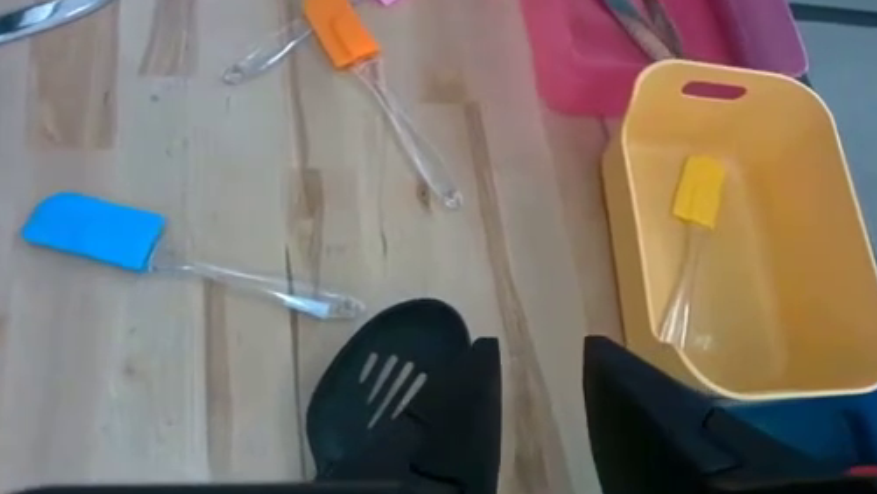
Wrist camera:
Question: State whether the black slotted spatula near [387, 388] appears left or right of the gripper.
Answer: left

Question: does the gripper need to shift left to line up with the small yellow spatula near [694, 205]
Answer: No.

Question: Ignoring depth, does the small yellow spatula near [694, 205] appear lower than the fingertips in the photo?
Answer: No.

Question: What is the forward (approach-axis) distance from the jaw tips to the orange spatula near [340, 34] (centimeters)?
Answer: 30.7

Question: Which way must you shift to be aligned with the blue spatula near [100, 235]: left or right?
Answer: left

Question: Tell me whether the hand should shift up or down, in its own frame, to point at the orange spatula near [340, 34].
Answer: up

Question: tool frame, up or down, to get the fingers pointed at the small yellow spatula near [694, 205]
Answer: down

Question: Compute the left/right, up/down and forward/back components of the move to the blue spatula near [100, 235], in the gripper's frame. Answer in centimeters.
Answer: left 21.7; down 3.1; forward 18.6

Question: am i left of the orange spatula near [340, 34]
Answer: No.

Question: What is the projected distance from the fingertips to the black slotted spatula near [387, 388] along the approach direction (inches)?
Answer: 6.7

